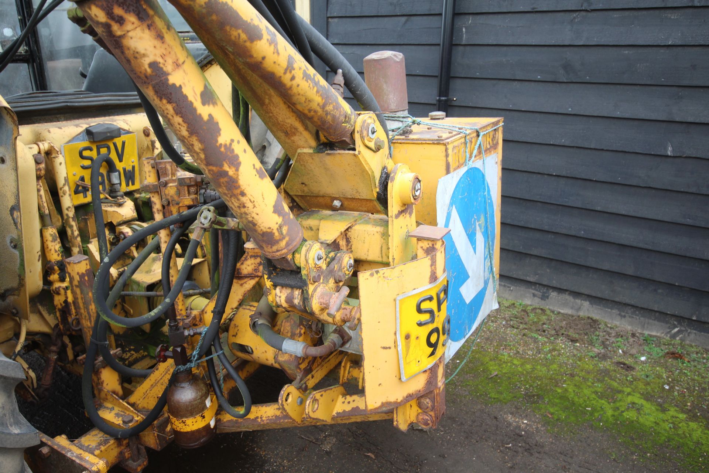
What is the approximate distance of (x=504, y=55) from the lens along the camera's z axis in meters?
3.68

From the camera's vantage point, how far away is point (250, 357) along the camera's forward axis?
2.15 m

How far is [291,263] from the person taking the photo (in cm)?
157

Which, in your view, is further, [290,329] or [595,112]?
[595,112]

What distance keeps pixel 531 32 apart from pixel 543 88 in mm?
396

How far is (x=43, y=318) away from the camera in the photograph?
2.11 meters

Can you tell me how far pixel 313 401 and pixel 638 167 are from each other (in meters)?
2.69

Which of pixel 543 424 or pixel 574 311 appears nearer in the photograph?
pixel 543 424

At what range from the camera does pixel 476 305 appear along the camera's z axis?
7.51ft

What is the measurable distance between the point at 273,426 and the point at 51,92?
2.33 metres

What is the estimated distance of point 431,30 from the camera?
13.1ft

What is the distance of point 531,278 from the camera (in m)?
3.99

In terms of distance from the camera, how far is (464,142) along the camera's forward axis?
2.04m

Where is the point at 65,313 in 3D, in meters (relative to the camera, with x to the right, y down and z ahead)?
(-1.18, 0.32, 2.08)

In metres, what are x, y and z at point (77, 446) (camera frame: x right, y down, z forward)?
(-0.98, 0.75, 1.80)

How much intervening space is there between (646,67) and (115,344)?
346 cm

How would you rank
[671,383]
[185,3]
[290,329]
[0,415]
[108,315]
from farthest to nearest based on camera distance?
[671,383] > [290,329] > [108,315] > [0,415] > [185,3]

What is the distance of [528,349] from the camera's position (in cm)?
344

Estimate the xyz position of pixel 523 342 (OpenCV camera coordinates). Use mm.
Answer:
(1175, 737, 3527)

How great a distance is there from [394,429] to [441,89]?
2.56 m

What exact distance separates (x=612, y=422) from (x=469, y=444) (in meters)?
0.81

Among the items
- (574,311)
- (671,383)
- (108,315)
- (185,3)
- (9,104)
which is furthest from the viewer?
(574,311)

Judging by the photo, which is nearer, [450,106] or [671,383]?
[671,383]
